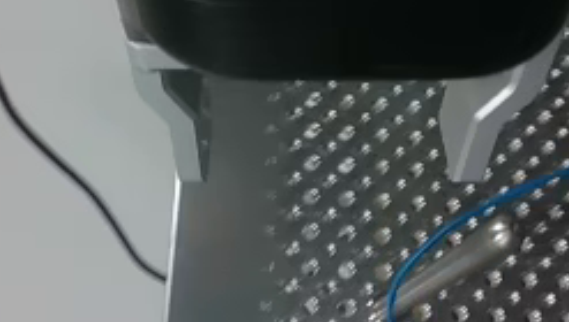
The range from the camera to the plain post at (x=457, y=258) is 26.8 cm.
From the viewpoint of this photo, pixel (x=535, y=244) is 39.5 cm away.
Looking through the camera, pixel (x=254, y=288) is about 36.6 cm away.
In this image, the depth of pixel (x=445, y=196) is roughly 39.7 cm.
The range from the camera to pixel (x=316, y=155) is 39.8 cm.
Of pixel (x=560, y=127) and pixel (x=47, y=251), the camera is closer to pixel (x=47, y=251).
